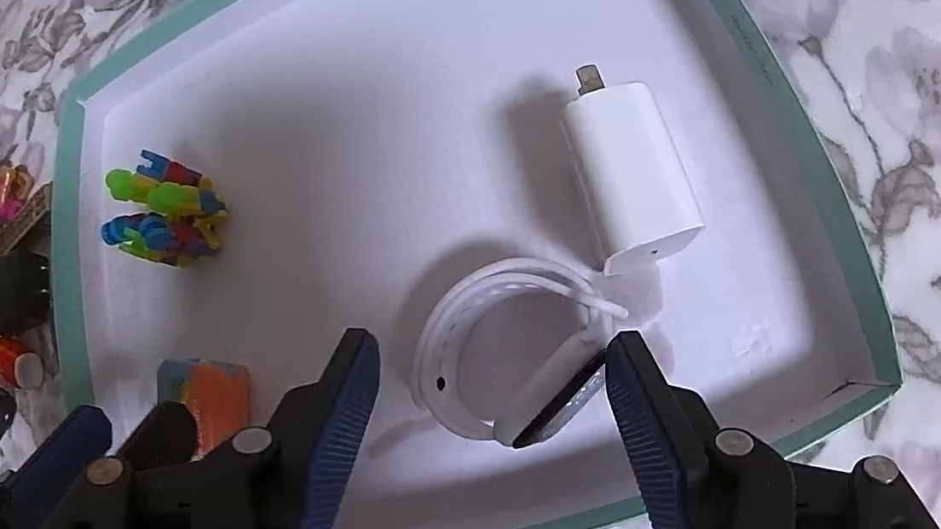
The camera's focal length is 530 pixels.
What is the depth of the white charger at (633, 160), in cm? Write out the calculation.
Physical size: about 2.6 cm
Edge pixels: (577, 177), (676, 149)
Apparent size = sqrt((676 - 577)^2 + (177 - 149)^2) = 103 px
Depth = focal length * physical size / apparent size = 530 * 2.6 / 103 = 13.4 cm
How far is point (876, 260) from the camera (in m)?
0.143
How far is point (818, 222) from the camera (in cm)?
13.8
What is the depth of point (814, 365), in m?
0.138
